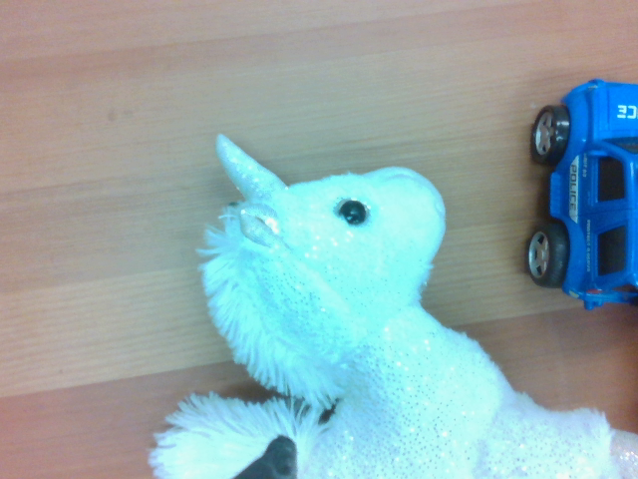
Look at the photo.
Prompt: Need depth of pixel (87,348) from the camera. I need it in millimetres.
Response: 243mm from the camera.

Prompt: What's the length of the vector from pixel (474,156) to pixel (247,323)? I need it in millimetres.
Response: 123mm

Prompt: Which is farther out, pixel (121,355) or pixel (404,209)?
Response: I think pixel (121,355).

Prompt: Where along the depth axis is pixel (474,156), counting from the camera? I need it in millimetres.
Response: The depth is 262mm.

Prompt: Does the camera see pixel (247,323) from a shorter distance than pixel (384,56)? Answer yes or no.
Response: Yes.

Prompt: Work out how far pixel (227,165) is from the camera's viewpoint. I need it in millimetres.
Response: 226mm.

